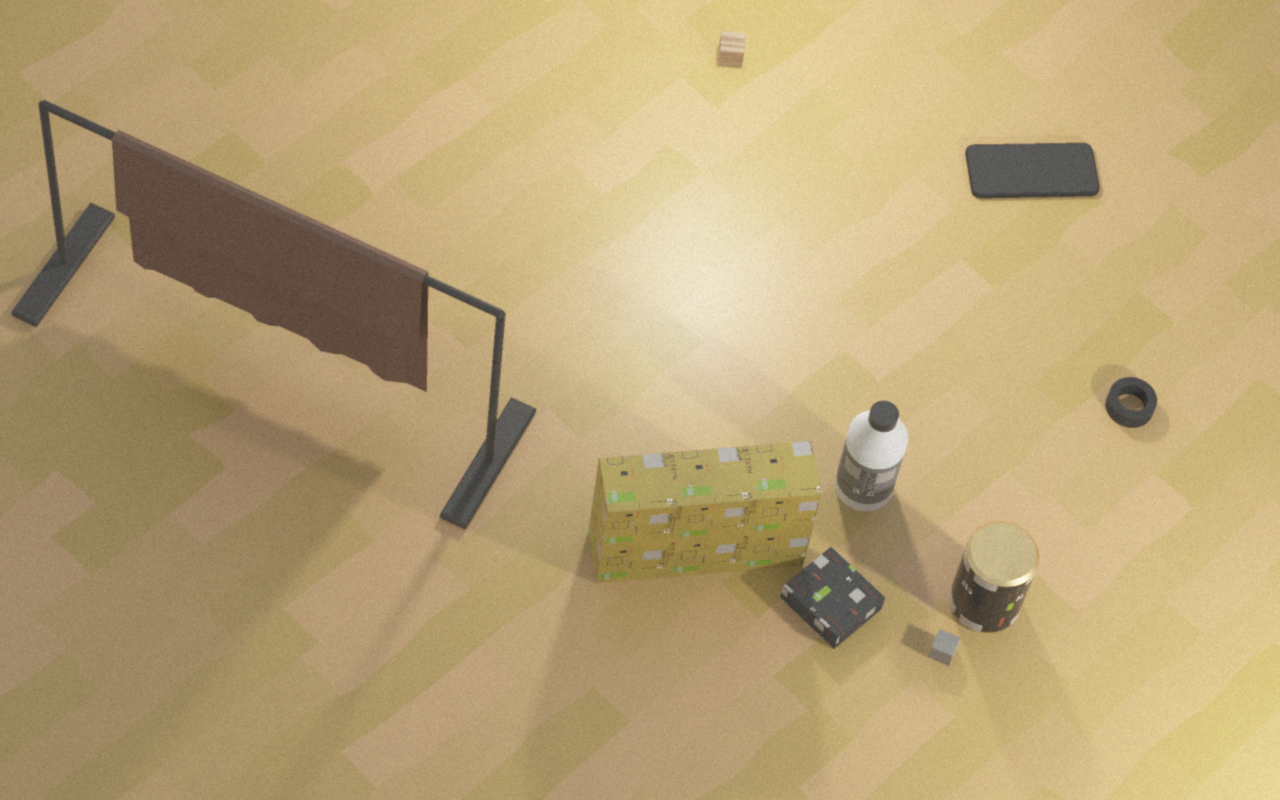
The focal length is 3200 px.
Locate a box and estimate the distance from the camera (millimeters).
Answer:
[832, 597], 3247 millimeters

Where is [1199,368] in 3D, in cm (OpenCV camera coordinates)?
(60.4, -3.4, 346.0)

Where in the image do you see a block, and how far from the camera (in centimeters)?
(731, 49), 359.8 centimeters

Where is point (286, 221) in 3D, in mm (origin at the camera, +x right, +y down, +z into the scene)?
(-343, -173, 3110)

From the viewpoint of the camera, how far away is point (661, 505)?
3.146 metres

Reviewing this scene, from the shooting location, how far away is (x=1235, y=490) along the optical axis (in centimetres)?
338.4

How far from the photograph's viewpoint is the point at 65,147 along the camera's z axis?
3488 mm

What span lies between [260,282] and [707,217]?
1.739 ft

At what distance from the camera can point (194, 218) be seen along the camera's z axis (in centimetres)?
318.0

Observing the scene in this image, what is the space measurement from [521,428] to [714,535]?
258mm

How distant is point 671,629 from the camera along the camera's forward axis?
127.71 inches

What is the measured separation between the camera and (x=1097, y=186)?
356.5 cm

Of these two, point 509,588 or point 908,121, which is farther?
point 908,121

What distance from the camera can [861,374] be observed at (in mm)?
3421

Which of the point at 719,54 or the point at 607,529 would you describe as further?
the point at 719,54

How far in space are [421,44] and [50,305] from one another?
531 mm

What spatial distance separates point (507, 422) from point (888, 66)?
0.654 m

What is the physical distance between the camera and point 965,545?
3322 mm
